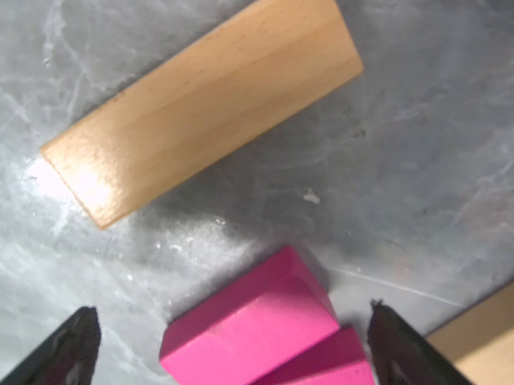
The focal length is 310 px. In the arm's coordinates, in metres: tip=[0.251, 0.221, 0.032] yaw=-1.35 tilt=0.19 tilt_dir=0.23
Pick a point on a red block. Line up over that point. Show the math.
Red block: at (264, 318)
Where the gripper would land: (222, 275)
Error right in the image ≈ 0.014 m
Error up in the image ≈ -0.006 m
Image right, in the arm's axes = (cos(yaw), sin(yaw)) = (cos(-1.35), sin(-1.35)) = (0.219, -0.976)
Image up, in the arm's axes = (-sin(yaw), cos(yaw)) = (0.976, 0.219)
Move = error right × image right + error up × image up = 0.014 × (0.219, -0.976) + (-0.006) × (0.976, 0.219) = (-0.003, -0.015) m
Target = tip + move = (0.251, 0.221) + (-0.003, -0.015) = (0.248, 0.206) m
Distance to move = √((-0.003)² + (-0.015)²) = 0.015 m
Lined up already (within 0.02 m)? 0.015 < 0.02, so yes
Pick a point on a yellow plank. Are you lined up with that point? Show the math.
Yellow plank: at (280, 55)
Where the gripper would land: (222, 275)
Error right in the image ≈ 0.015 m
Error up in the image ≈ 0.075 m
Image right, in the arm's axes = (cos(yaw), sin(yaw)) = (cos(-1.35), sin(-1.35)) = (0.219, -0.976)
Image up, in the arm's axes = (-sin(yaw), cos(yaw)) = (0.976, 0.219)
Move = error right × image right + error up × image up = 0.015 × (0.219, -0.976) + 0.075 × (0.976, 0.219) = (0.076, 0.002) m
Target = tip + move = (0.251, 0.221) + (0.076, 0.002) = (0.327, 0.223) m
Distance to move = √(0.076² + 0.002²) = 0.076 m
Lined up (within 0.02 m)? 0.076 ≥ 0.02, so no
